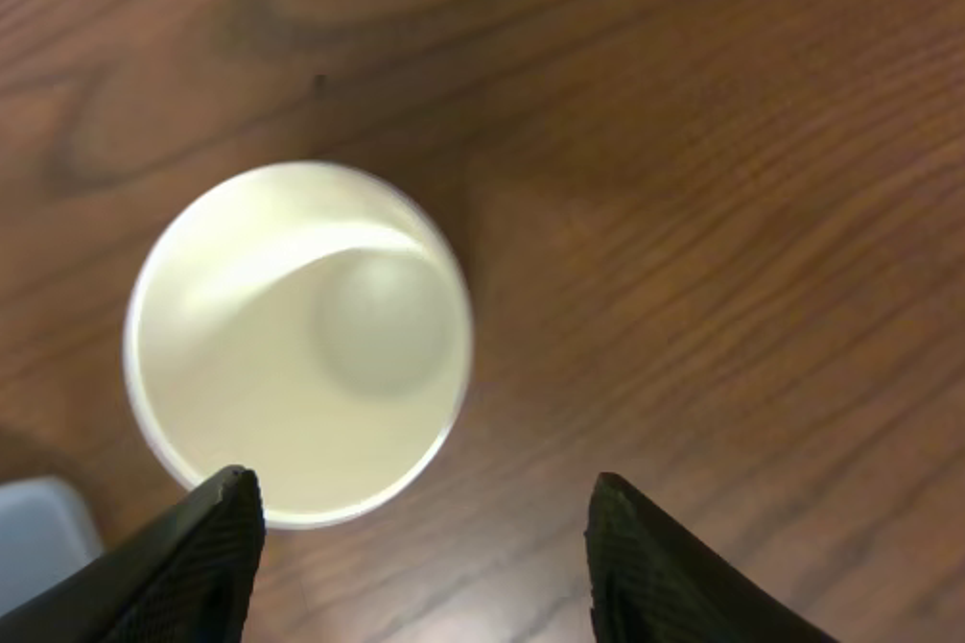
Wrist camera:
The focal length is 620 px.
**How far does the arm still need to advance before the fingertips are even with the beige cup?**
4.2 inches.

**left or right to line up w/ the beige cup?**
Left.

